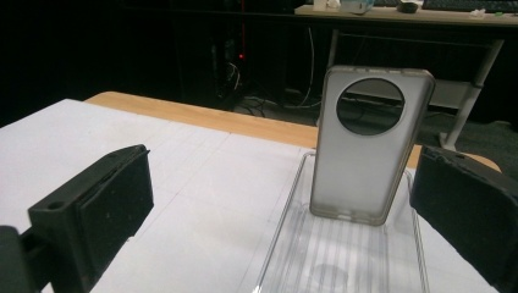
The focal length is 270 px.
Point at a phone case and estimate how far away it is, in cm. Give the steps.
Pixel: (362, 158)
Endpoints: (319, 137), (411, 149)
Apparent span = √((411 − 319)² + (149 − 137)²) = 93 px
True span ≈ 8.0 cm
Depth = focal length × true span / apparent span = 270 × 8.0 / 93 = 23.2 cm
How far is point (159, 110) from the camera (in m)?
0.56
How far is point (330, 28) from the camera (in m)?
1.00
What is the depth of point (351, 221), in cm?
29.0
